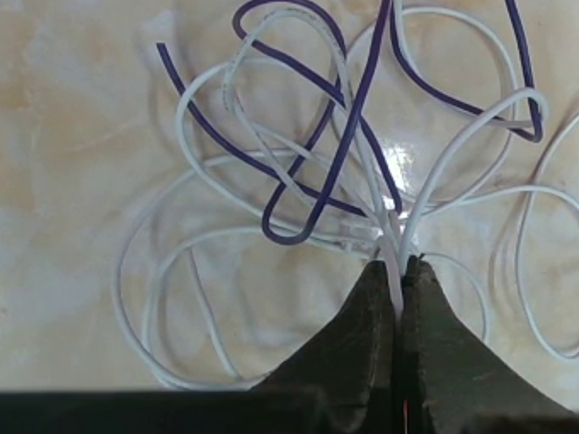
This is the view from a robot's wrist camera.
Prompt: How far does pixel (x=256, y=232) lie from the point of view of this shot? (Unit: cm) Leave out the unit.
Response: 17.7

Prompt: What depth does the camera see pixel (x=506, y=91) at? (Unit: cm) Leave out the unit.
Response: 19.0

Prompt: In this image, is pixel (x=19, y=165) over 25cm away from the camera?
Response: No.

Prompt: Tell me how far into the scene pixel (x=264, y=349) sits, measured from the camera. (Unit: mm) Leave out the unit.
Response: 180

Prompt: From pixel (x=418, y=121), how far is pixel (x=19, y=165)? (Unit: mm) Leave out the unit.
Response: 101

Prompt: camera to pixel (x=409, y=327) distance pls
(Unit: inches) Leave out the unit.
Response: 4.1

